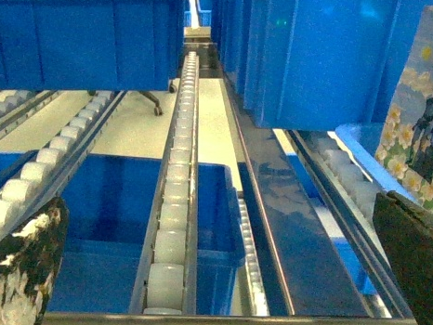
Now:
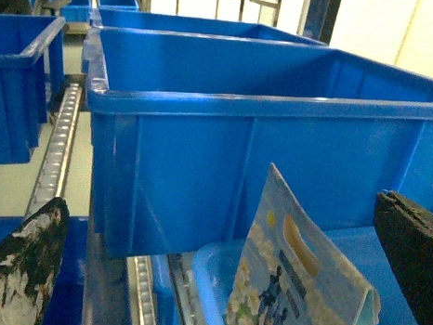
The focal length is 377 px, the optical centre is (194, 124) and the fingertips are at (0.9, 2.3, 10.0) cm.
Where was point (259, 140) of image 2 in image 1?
[404, 12]
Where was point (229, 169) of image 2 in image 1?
[374, 42]
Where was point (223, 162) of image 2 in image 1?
[368, 33]
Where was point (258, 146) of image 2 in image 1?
[403, 19]
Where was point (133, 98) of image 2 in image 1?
out of view
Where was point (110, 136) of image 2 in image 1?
out of view
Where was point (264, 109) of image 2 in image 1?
out of view
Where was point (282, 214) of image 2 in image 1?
out of view
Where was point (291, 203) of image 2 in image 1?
out of view
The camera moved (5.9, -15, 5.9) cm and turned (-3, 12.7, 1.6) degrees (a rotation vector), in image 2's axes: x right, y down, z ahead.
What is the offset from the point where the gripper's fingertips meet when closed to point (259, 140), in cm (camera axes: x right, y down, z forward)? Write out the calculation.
Match in image 1: (404, 12)
Lens distortion: small
Without the rotation = (404, 12) rotated by (3, -12.7, -1.6) degrees = (304, -3)
Parallax in y = -3 - 140 = -143 px
Pixels from centre = -3 - 124 = -127 px
Depth = (focal length * move down - pixels from centre * move ahead) / parallax = (377 * (-15) - (-127) * 5.9) / (-143) = (-5655 - (-749.3)) / (-143) = -4905.7 / (-143) = 34.3 cm
Right of the camera = (x - centre x) * depth / focal length = (259 - 194) * 34.3 / 377 = 5.9 cm
Down from the camera = (y - centre y) * depth / focal length = (140 - 124) * 34.3 / 377 = 1.5 cm
Offset = (right, down, depth) - fingertips = (5.9, 1.5, 34.3) - (0.9, 2.3, 10.0) = (5.0, -0.8, 24.3) cm
Between the fingers? no
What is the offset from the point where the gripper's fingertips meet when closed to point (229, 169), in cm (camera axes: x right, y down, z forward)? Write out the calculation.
Match in image 1: (374, 42)
Lens distortion: small
Without the rotation = (374, 42) rotated by (3, -12.7, -1.6) degrees = (279, 24)
Parallax in y = 24 - 169 = -145 px
Pixels from centre = 24 - 124 = -100 px
Depth = (focal length * move down - pixels from centre * move ahead) / parallax = (377 * (-15) - (-100) * 5.9) / (-145) = (-5655 - (-590)) / (-145) = -5065 / (-145) = 34.9 cm
Right of the camera = (x - centre x) * depth / focal length = (229 - 194) * 34.9 / 377 = 3.2 cm
Down from the camera = (y - centre y) * depth / focal length = (169 - 124) * 34.9 / 377 = 4.2 cm
Offset = (right, down, depth) - fingertips = (3.2, 4.2, 34.9) - (0.9, 2.3, 10.0) = (2.3, 1.9, 24.9) cm
Between the fingers? no
